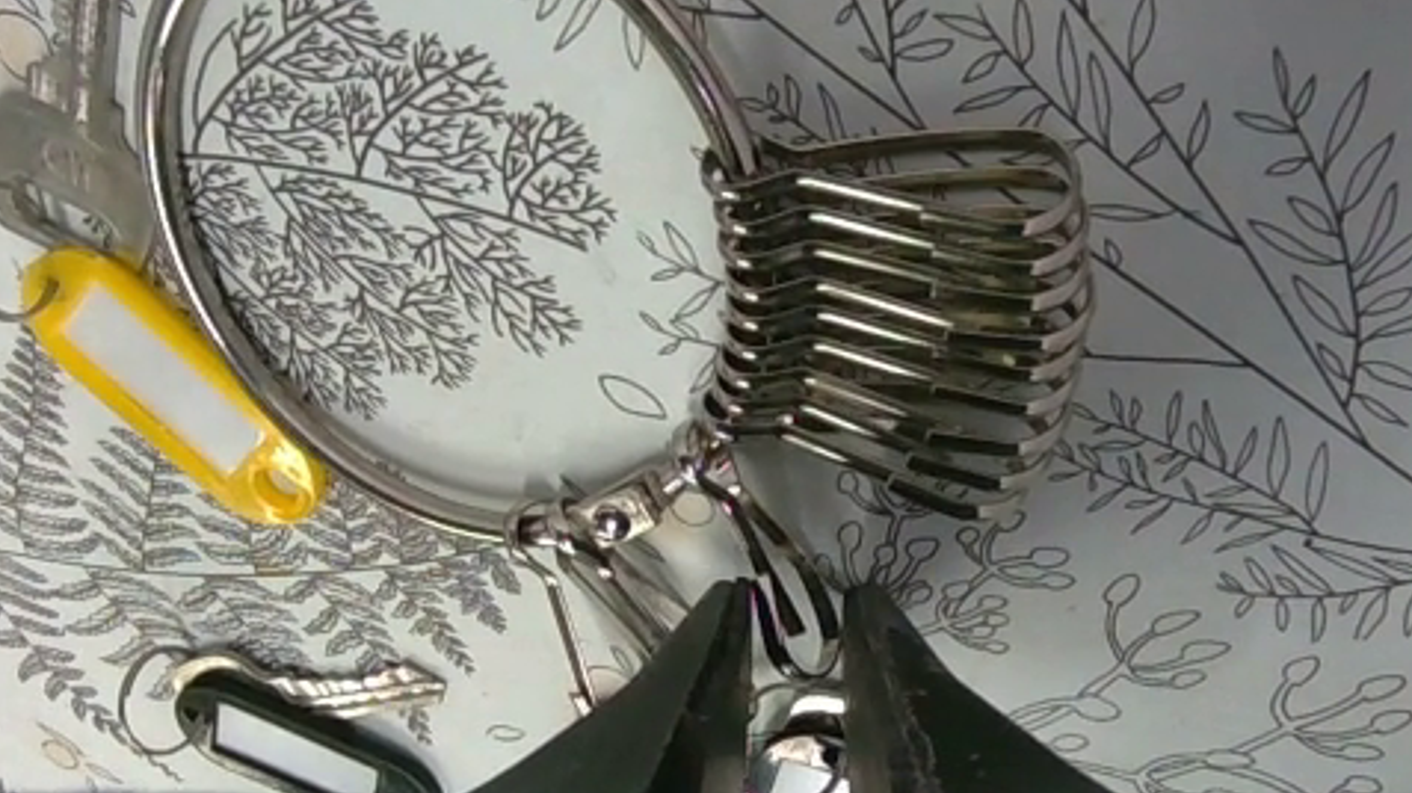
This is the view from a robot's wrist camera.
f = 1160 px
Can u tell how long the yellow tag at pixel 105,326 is Around 4.9 cm.
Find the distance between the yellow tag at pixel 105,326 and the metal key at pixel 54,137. Around 2.6 cm.
